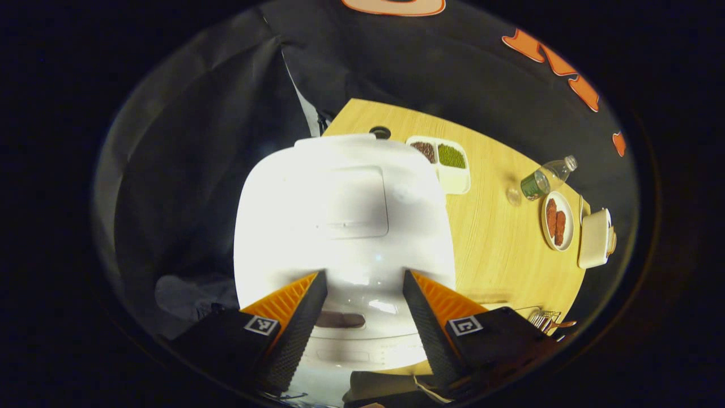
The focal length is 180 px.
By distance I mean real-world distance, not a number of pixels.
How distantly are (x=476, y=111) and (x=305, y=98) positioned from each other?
29.23 inches

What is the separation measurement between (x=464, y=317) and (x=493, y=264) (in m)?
0.423

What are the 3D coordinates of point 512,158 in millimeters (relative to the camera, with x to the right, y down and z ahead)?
(544, -196, 472)

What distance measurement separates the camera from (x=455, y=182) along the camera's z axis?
1.420 ft

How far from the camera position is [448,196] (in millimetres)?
427

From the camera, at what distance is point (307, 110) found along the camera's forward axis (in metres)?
0.824

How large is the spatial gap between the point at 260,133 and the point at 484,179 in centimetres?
85.6

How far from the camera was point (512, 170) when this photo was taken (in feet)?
1.503

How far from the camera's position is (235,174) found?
1.883 feet

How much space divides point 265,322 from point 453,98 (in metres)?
0.640

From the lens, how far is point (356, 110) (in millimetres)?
533

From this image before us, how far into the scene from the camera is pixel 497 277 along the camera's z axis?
1.146 feet

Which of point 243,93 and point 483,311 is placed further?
point 243,93

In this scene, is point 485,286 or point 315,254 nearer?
point 315,254

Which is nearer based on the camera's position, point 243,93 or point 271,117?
point 243,93

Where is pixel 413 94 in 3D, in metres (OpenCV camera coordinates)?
(0.164, -0.417, 0.472)

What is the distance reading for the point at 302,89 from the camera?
0.636 m

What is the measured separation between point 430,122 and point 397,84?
0.608 feet

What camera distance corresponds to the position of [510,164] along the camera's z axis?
0.465 metres

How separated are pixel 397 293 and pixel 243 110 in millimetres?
735

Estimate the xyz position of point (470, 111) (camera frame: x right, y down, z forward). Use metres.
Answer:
(0.333, -0.332, 0.416)

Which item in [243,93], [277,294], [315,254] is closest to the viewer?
[277,294]

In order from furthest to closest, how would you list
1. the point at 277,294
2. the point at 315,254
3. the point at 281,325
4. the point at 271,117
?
the point at 271,117 > the point at 315,254 > the point at 277,294 > the point at 281,325
